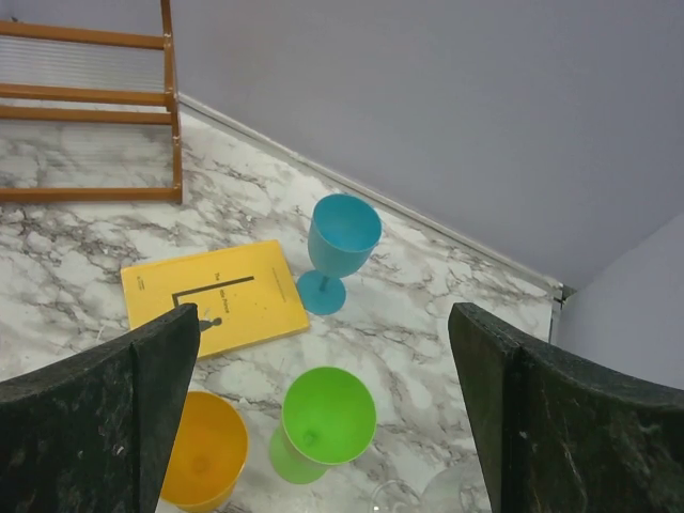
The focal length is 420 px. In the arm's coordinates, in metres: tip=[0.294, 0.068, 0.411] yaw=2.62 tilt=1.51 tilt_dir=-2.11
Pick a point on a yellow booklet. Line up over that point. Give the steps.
Yellow booklet: at (243, 291)
Going straight down, the gripper lands at: (250, 482)
Error right in the image: about -0.037 m
Error up in the image: about 0.229 m
Image right, in the arm's axes = (cos(yaw), sin(yaw)) = (cos(2.62), sin(2.62)) = (-0.867, 0.498)
Image up, in the arm's axes = (-sin(yaw), cos(yaw)) = (-0.498, -0.867)
Move = error right * image right + error up * image up = -0.037 * (-0.867, 0.498) + 0.229 * (-0.498, -0.867) = (-0.082, -0.217) m
Target = tip + move = (0.294, 0.068) + (-0.082, -0.217) = (0.212, -0.149) m
Distance to move = sqrt((-0.082)^2 + (-0.217)^2) = 0.232 m
Already lined up (within 0.02 m)? 0.232 >= 0.02, so no
